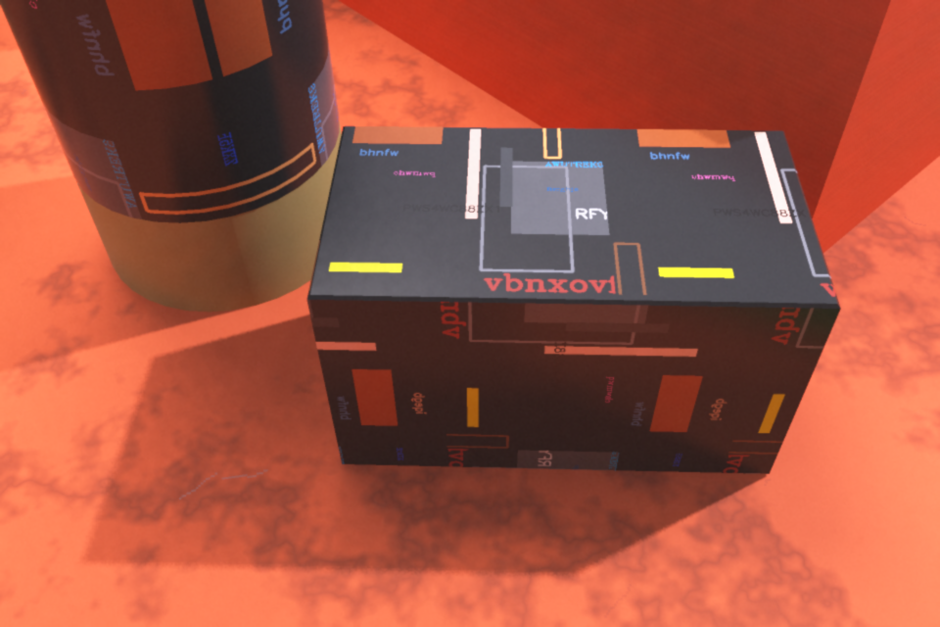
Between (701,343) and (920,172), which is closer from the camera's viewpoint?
(701,343)

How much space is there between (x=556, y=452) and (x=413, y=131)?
0.320 feet

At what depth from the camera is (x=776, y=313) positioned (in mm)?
209

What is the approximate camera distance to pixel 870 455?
0.865 feet

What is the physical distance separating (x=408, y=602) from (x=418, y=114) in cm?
21.2

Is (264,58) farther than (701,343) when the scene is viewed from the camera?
Yes

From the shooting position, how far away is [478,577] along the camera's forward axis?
240 millimetres

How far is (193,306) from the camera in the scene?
30.3 centimetres

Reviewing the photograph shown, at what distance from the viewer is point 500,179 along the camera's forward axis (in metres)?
0.237

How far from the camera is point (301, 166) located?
0.281 metres

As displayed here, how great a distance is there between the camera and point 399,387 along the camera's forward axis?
0.769 ft

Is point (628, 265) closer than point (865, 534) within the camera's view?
Yes

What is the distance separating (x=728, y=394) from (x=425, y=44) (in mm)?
236

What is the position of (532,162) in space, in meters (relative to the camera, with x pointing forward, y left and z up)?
(0.242, -0.017, 0.040)

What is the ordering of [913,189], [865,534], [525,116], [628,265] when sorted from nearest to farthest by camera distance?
[628,265], [865,534], [913,189], [525,116]

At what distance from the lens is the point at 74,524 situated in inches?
9.91

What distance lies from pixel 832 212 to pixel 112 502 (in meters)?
0.241

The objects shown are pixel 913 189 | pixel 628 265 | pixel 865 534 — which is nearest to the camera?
pixel 628 265

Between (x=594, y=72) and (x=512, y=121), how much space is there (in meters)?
0.052

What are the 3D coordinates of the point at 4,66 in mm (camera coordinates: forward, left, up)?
(404, 207, 110)

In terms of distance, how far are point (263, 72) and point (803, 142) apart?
161 millimetres

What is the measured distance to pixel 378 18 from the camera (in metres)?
0.420

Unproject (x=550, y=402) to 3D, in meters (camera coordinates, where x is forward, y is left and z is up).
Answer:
(0.237, -0.021, -0.023)
